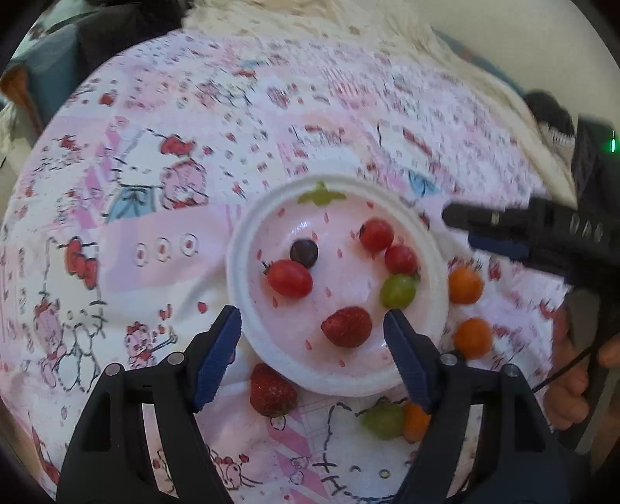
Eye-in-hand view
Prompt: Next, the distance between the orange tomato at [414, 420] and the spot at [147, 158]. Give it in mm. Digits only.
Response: 341

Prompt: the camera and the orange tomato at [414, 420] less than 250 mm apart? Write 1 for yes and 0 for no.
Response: 1

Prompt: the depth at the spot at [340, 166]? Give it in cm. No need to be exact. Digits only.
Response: 24

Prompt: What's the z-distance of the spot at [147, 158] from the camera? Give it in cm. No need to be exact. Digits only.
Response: 19

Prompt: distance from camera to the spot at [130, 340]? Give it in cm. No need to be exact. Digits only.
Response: 14

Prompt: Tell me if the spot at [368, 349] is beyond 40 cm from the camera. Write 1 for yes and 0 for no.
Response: 0

